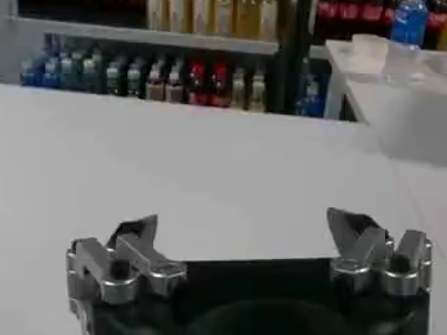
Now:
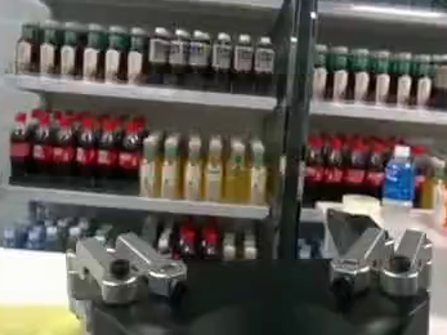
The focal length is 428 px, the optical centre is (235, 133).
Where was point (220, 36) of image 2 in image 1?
out of view
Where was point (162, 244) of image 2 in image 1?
[173, 77]
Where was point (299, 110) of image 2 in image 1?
out of view
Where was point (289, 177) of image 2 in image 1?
[301, 11]
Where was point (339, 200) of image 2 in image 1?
[349, 39]
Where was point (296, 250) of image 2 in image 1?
[305, 87]
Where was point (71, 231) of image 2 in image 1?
[85, 64]
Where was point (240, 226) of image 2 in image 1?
[250, 60]
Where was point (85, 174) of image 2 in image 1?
[92, 6]
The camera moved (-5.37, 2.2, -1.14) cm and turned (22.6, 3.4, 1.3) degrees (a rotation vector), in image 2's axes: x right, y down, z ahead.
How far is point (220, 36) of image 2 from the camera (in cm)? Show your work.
Same point in image 1: out of view, so can't triangulate
Estimated depth ≈ 143.8 cm
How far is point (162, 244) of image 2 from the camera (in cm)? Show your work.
Same point in image 1: (173, 77)
Lens distortion: small
With the camera's turn undone = (173, 77) rotated by (-22.6, -3.4, -1.3) degrees = (145, 251)
Shift in x = 145 - 162 = -17 px
Pixels from centre = 145 - 235 = -90 px
Depth = (focal length * move right - pixels from centre * move ahead) / shift = (428 * (-5.37) - (-90) * (-1.14)) / (-17) = (-2298.36 - 102.6) / (-17) = -2400.96 / (-17) = 141.2 cm
